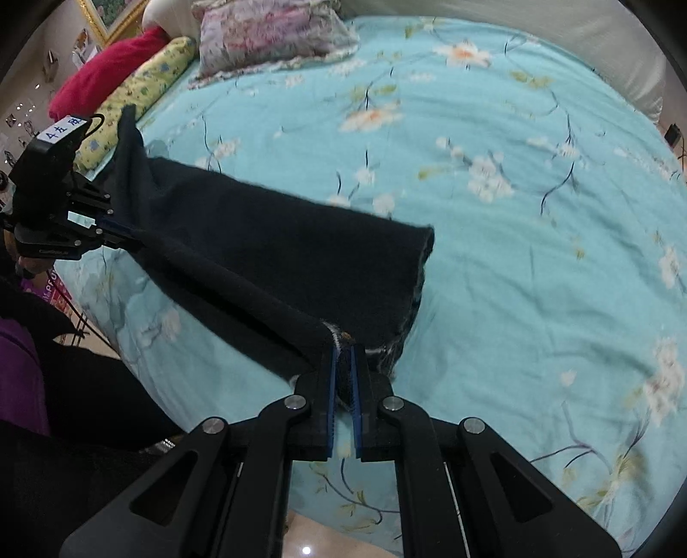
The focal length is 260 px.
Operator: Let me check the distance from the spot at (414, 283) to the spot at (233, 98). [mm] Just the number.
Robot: 474
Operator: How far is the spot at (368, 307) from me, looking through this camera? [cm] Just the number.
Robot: 12.9
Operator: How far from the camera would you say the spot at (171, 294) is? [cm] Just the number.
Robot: 20.7
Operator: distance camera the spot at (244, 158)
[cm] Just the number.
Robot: 27.4
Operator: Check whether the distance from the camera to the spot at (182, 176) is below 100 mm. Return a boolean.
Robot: False
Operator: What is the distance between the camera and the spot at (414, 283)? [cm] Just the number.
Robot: 12.7
